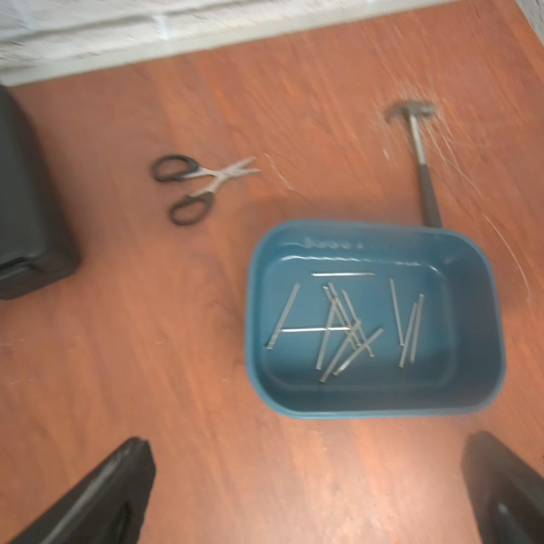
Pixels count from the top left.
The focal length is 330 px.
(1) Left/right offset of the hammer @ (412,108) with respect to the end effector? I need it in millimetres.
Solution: Right by 132 mm.
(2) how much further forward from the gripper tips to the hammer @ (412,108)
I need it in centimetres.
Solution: Approximately 41.0 cm.
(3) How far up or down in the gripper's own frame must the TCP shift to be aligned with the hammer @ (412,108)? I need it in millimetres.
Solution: Up by 48 mm.
